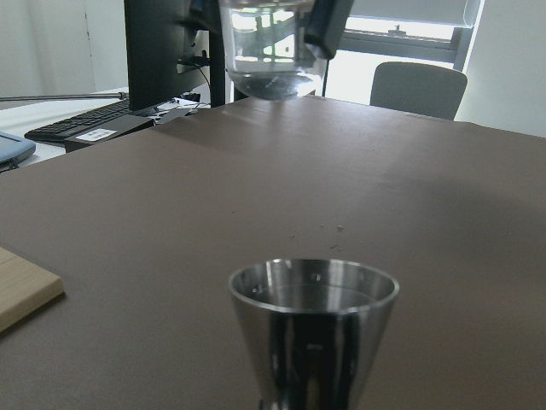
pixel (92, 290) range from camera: 378 millimeters
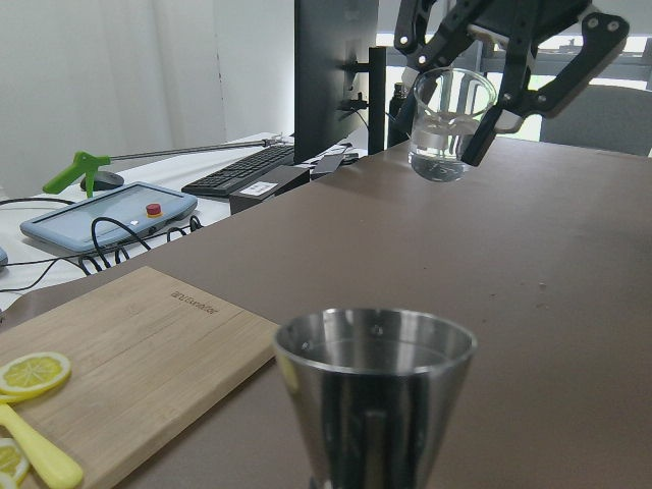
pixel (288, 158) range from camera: 1368 millimeters
